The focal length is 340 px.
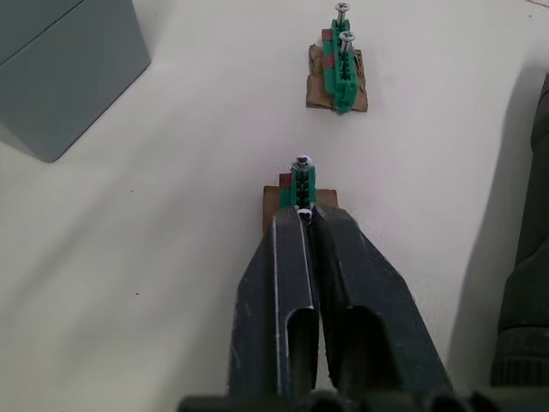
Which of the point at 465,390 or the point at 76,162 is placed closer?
the point at 465,390

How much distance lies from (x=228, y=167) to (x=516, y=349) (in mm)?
110

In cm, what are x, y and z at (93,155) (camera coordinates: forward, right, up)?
(13.6, -7.4, 2.0)

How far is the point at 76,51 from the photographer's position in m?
0.13

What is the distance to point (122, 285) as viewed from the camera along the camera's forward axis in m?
0.11

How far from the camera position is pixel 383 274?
0.07m

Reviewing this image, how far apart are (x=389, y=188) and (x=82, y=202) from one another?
0.383 feet

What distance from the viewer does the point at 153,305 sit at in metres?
0.11

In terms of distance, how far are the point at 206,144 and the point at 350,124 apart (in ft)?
0.21

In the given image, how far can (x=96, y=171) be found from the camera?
13.3cm

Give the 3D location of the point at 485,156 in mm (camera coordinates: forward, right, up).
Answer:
(140, 88, 20)

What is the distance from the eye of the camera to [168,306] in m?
0.11

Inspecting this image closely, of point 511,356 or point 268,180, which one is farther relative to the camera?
point 268,180

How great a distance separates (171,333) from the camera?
0.10m

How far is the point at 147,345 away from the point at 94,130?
9.3 centimetres

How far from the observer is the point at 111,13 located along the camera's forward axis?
0.13 meters

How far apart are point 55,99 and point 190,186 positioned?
6.1cm

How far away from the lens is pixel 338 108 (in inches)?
5.88

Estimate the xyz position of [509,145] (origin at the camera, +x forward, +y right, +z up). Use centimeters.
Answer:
(14.4, 10.0, 2.6)

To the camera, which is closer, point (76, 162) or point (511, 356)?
point (511, 356)
